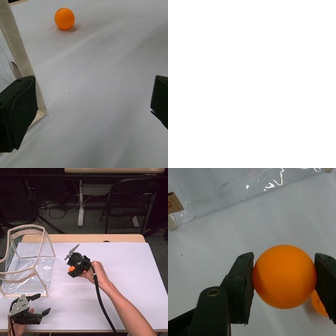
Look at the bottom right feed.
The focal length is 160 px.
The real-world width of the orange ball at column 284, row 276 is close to 3.3cm.
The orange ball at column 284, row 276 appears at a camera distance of 7.7cm.
